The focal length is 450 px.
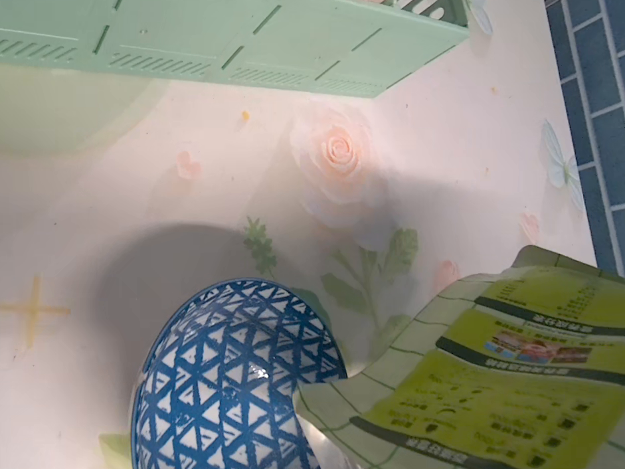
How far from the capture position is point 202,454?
21.9cm

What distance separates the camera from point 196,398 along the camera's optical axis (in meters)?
0.224

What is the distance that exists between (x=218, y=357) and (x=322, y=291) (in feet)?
0.333

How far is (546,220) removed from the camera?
0.563m

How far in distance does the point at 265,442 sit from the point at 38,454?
0.111m

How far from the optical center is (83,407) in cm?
19.9

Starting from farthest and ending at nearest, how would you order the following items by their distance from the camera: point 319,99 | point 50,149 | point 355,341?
point 319,99 > point 355,341 > point 50,149

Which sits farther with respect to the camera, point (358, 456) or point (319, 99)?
point (319, 99)

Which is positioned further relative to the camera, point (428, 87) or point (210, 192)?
point (428, 87)

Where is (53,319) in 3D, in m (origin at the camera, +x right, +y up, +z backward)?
(-0.126, -0.039, -0.197)

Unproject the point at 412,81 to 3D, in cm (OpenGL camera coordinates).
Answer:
(8.7, 13.2, -43.7)

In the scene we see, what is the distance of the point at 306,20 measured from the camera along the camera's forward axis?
25.0cm

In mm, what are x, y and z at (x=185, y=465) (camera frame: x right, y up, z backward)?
(-64, -107, -213)

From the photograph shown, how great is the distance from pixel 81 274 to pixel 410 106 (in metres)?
0.323

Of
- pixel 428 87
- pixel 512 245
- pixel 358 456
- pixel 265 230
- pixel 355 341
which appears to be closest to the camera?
pixel 358 456

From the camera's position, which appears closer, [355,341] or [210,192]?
[210,192]

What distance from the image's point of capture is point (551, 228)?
1.864 feet

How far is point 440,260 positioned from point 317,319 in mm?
207

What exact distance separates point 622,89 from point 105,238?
0.696 metres

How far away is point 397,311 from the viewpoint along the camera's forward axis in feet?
1.186

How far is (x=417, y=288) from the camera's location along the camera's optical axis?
383mm

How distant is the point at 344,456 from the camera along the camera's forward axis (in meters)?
0.165

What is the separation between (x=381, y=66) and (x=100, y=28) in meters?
0.203
